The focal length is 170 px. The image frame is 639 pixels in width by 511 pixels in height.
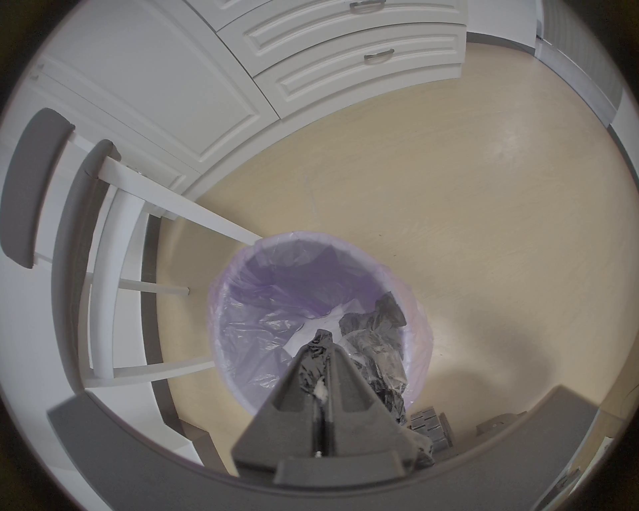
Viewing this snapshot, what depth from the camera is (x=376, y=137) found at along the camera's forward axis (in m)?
0.453

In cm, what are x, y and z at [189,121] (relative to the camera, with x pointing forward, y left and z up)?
(39.0, 42.7, 44.1)

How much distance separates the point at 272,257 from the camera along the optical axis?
19.8 cm

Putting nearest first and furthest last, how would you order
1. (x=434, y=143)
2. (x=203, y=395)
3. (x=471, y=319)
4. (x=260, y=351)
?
(x=260, y=351)
(x=471, y=319)
(x=434, y=143)
(x=203, y=395)

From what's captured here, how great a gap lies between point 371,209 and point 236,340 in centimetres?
39.2

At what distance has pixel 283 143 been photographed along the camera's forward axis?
0.597m

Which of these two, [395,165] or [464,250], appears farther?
[395,165]

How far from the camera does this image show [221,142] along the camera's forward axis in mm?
521

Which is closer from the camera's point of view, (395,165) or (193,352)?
(395,165)

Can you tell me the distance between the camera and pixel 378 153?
1.440 feet

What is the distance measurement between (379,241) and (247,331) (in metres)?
0.327

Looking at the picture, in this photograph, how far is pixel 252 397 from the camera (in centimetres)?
16.5

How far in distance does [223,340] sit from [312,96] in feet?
2.325

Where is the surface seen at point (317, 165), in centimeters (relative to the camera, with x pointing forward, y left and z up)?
(50.5, 0.5, 28.1)

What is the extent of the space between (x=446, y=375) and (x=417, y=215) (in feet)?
1.197

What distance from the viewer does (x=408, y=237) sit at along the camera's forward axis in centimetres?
36.6

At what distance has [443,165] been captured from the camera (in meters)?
0.363

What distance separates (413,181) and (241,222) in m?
0.550

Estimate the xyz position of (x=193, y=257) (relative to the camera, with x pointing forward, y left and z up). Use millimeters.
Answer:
(638, 536, -9)

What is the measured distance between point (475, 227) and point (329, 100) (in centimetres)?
61.7

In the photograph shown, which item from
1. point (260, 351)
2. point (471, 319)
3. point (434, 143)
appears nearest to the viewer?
point (260, 351)

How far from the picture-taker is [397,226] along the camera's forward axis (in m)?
0.380
